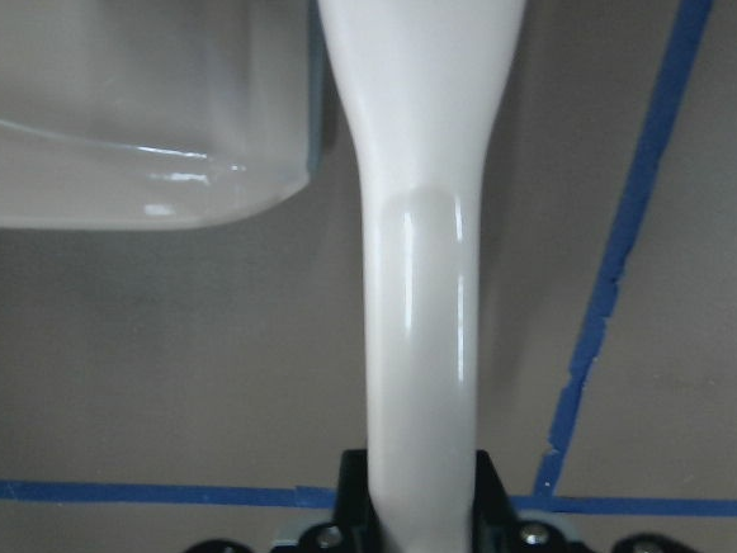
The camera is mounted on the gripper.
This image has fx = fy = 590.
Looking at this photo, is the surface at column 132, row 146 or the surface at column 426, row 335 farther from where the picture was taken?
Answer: surface at column 132, row 146
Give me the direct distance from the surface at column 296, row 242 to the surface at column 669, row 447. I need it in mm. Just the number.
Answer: 172
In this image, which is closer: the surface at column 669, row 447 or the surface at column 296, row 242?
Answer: surface at column 296, row 242
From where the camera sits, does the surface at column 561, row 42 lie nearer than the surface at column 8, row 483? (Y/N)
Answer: Y
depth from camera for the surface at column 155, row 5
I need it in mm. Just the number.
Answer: 159
